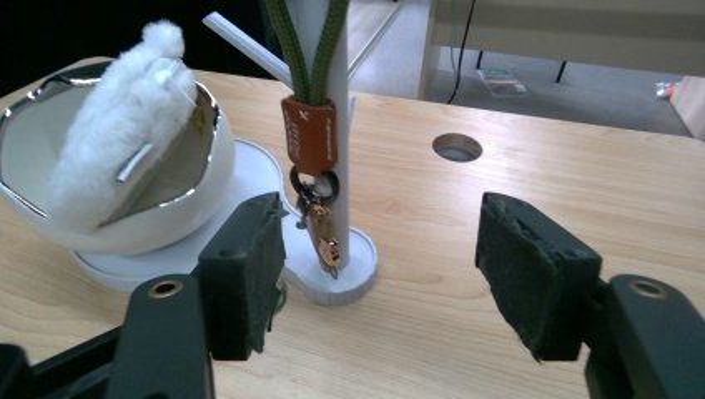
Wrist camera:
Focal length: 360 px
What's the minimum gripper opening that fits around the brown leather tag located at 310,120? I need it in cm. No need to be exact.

2 centimeters

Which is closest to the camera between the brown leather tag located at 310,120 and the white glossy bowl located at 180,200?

the brown leather tag

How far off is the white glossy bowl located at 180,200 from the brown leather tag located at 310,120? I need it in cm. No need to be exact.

11 centimeters

